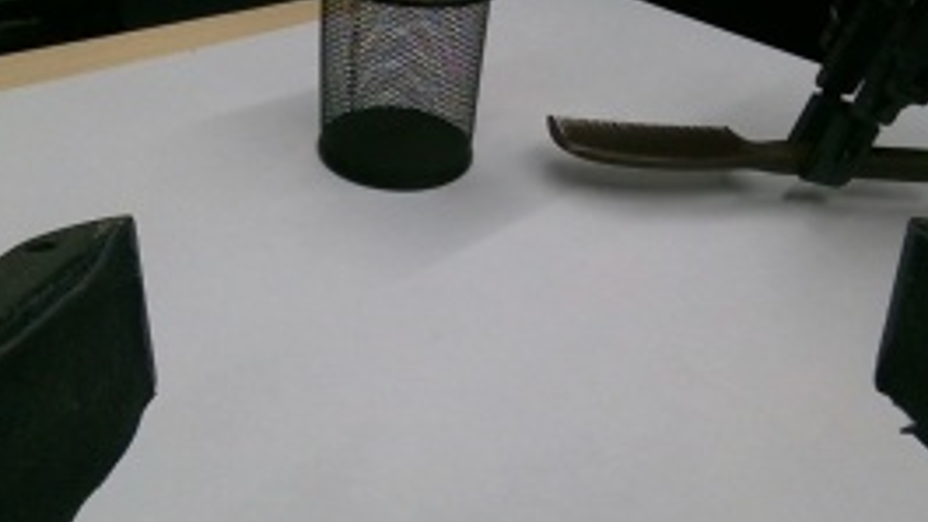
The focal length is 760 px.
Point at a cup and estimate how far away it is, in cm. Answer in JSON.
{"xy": [390, 78], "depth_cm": 34.7}
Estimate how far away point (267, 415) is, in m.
0.257
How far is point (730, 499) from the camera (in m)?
0.248
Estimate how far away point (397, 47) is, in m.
0.338
